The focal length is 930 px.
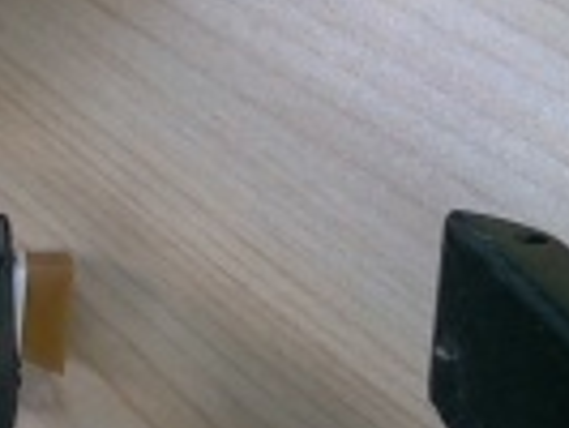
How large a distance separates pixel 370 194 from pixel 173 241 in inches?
1.25

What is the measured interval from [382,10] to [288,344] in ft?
0.185

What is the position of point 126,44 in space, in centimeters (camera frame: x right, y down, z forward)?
(-2.6, -2.7, 14.9)

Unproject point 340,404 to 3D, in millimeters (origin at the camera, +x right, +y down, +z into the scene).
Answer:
(8, 29, 144)

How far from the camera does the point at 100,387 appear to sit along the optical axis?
0.139m

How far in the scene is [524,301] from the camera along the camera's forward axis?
8.6cm

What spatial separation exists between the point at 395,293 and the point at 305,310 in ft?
0.046

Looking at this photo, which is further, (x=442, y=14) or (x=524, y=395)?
(x=442, y=14)

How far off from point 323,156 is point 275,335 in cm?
2.9

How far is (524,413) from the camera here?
8.7 centimetres

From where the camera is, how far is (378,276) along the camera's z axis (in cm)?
14.8

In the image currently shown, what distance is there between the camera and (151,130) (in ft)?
0.483

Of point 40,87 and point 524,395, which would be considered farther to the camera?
point 40,87

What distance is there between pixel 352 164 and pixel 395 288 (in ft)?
0.067

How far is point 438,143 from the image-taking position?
6.02 inches

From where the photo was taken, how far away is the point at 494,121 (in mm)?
155

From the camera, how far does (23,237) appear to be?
0.142 meters

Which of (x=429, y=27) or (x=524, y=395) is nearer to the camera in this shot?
(x=524, y=395)

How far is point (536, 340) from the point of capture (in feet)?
0.275

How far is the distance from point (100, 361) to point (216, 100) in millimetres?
45

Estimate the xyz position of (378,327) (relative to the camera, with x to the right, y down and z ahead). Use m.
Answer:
(0.014, 0.017, 0.147)
